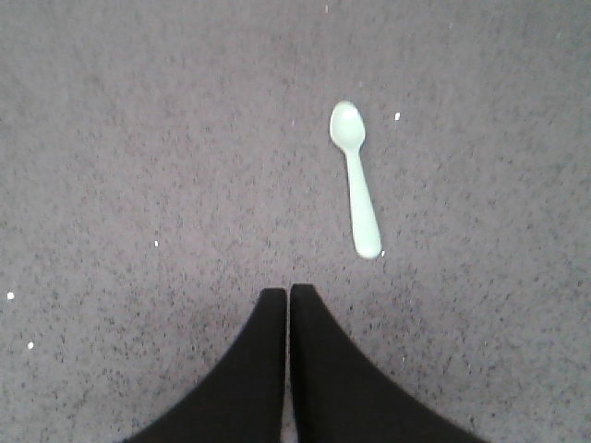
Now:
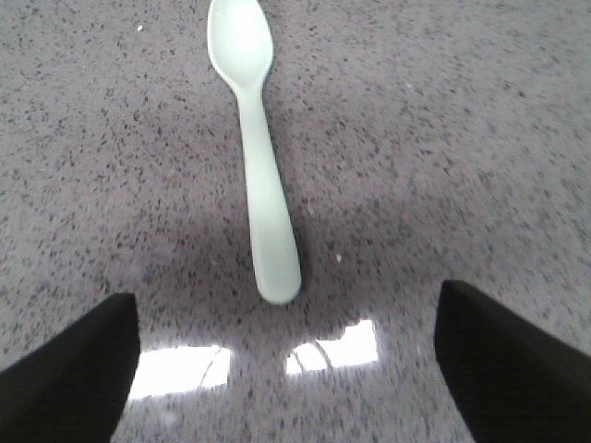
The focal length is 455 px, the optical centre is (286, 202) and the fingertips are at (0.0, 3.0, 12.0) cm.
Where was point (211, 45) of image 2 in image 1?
[332, 129]
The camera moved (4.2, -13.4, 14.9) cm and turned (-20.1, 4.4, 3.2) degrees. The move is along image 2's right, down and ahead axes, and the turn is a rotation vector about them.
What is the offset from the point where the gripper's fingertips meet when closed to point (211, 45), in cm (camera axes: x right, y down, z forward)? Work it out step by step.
Same point in image 1: (332, 129)
Lens distortion: small
With the camera's turn undone = (332, 129) rotated by (20.1, -4.4, -3.2) degrees = (291, -53)
Parallax in y = -53 - 45 = -98 px
Pixels from centre = -53 - 202 = -255 px
Depth = (focal length * move down - pixels from centre * move ahead) / parallax = (455 * (-13.4) - (-255) * 14.9) / (-98) = (-6097 - (-3799.5)) / (-98) = -2297.5 / (-98) = 23.4 cm
Right of the camera = (x - centre x) * depth / focal length = (211 - 286) * 23.4 / 455 = -3.9 cm
Down from the camera = (y - centre y) * depth / focal length = (45 - 202) * 23.4 / 455 = -8.1 cm
From the fingertips = (right, down, depth) - fingertips = (-3.9, -8.1, 23.4) - (0.0, 3.0, 12.0) = (-3.9, -11.1, 11.4) cm
Between the fingers? no
